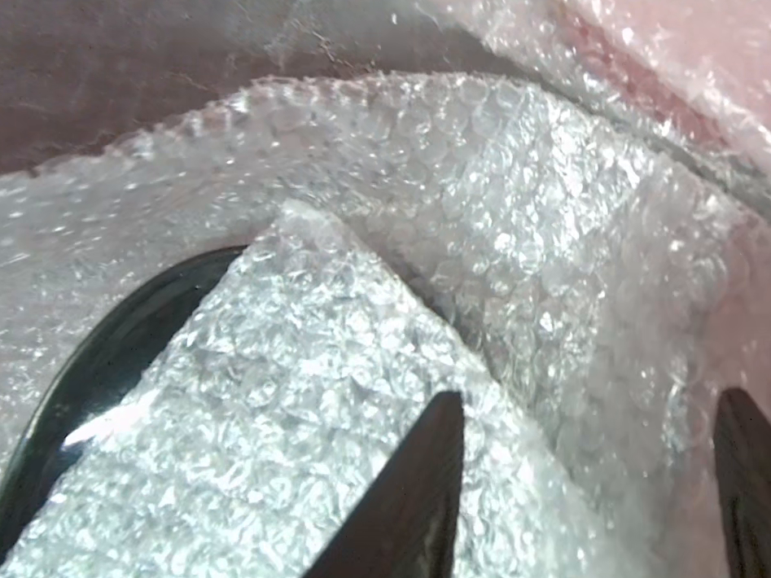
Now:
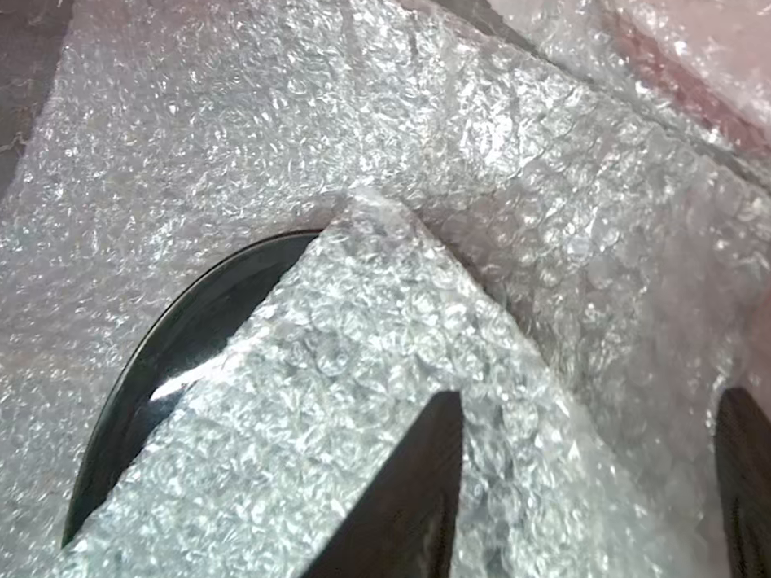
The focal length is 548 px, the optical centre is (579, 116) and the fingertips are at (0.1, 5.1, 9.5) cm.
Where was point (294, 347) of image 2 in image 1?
[216, 376]
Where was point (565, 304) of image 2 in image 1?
[518, 313]
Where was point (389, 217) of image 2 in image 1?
[321, 230]
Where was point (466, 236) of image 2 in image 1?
[413, 246]
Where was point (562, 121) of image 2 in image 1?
[509, 120]
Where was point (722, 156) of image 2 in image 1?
[676, 151]
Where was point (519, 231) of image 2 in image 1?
[469, 239]
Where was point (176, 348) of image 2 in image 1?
[94, 382]
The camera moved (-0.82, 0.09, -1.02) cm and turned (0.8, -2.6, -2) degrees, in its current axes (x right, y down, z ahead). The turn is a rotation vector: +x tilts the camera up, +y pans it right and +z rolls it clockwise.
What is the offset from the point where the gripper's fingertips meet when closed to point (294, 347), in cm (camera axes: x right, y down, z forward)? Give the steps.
In image 1: (216, 376)
Lens distortion: small
With the camera's turn undone = (216, 376) rotated by (-0.8, 2.6, 2) degrees = (240, 366)
Shift in x = 240 - 294 = -54 px
Pixels from centre = 240 - 579 = -339 px
Depth = (focal length * move right - pixels from centre * move ahead) / shift = (548 * (-0.82) - (-339) * (-1.02)) / (-54) = (-449.36 - 345.78) / (-54) = -795.14 / (-54) = 14.7 cm
Right of the camera: about -7.7 cm
Down from the camera: about 5.8 cm
Offset = (right, down, depth) - fingertips = (-7.7, 5.8, 14.7) - (0.1, 5.1, 9.5) = (-7.8, 0.7, 5.2) cm
Between the fingers? no
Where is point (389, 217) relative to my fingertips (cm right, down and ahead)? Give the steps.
In image 1: (321, 230)
Lens distortion: small
With the camera's turn undone = (321, 230) rotated by (-0.8, 2.6, 2) degrees = (346, 227)
Shift in x = 346 - 389 = -43 px
Pixels from centre = 346 - 579 = -233 px
Depth = (focal length * move right - pixels from centre * move ahead) / shift = (548 * (-0.82) - (-233) * (-1.02)) / (-43) = (-449.36 - 237.66) / (-43) = -687.02 / (-43) = 16.0 cm
Right of the camera: about -5.5 cm
Down from the camera: about 2.8 cm
Offset = (right, down, depth) - fingertips = (-5.5, 2.8, 16.0) - (0.1, 5.1, 9.5) = (-5.6, -2.3, 6.5) cm
Between the fingers? no
